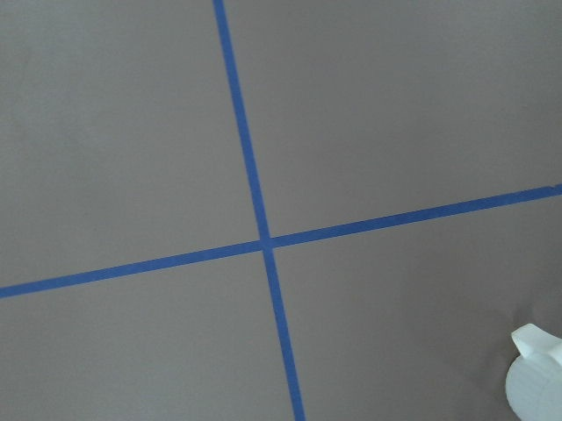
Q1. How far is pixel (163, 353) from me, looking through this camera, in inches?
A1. Estimated at 15.1 in.

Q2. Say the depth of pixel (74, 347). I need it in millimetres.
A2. I'd say 389 mm.

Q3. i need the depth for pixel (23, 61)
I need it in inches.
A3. Depth: 15.4 in.

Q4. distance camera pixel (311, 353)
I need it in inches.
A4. It's about 14.9 in away.

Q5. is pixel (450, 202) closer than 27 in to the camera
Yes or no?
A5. yes

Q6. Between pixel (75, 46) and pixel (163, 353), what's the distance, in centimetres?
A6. That's roughly 30.6 cm.

